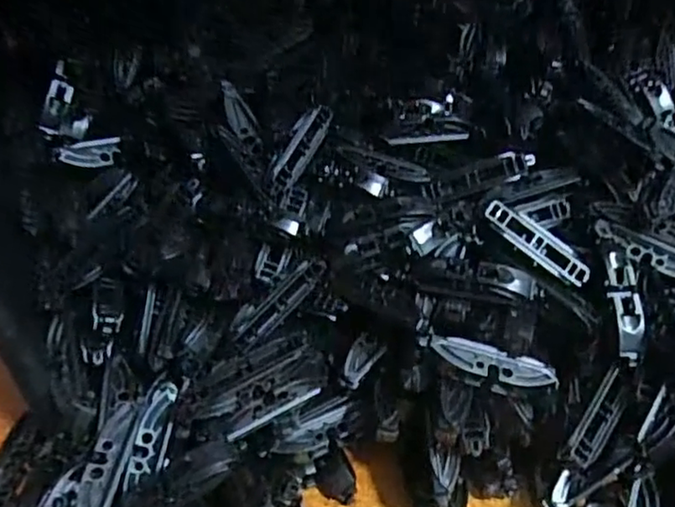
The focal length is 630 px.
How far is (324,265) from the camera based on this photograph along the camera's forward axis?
0.418m

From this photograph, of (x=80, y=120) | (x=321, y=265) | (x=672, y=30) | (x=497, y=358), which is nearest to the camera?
(x=497, y=358)

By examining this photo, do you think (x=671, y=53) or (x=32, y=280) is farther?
(x=671, y=53)

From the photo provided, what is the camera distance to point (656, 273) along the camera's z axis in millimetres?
388

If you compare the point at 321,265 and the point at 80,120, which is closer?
the point at 321,265

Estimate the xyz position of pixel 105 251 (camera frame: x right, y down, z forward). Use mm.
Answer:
(-161, -1, 452)

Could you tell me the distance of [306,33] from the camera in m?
0.513

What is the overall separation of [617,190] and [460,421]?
199 millimetres

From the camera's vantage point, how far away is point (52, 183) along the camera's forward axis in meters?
0.452

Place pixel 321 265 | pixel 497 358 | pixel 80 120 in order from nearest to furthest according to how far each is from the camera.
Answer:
pixel 497 358
pixel 321 265
pixel 80 120

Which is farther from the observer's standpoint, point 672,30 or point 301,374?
point 672,30

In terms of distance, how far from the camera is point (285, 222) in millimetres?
418

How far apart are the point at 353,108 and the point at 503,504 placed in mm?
301

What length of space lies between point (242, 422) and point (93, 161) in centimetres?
22.6

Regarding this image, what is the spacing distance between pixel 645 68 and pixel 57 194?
0.452 meters

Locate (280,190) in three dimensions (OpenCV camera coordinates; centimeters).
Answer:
(-3.9, -4.3, 44.5)

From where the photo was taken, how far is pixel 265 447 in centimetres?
38.8

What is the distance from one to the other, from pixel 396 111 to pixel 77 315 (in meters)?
0.273

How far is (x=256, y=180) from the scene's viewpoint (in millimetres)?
449

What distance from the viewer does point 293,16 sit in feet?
1.699

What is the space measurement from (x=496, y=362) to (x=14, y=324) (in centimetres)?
29.1

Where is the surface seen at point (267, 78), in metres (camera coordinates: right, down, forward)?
(-0.054, -0.136, 0.496)

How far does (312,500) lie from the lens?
411 mm
